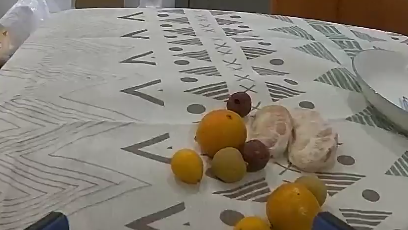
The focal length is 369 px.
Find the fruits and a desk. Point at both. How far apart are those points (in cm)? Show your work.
Fruits: pixel (246, 154), depth ~ 29.2 cm
Desk: pixel (78, 105), depth ~ 35.1 cm
Difference across the image ~ 16.1 cm
Depth difference = 35.1 - 29.2 = 5.9 cm
Straight-line distance = sqrt(difference across the image**2 + depth difference**2) = sqrt(16.1**2 + 5.9**2) = 17.1 cm
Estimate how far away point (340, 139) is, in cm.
34.7
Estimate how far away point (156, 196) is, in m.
0.264
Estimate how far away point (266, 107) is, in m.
0.363
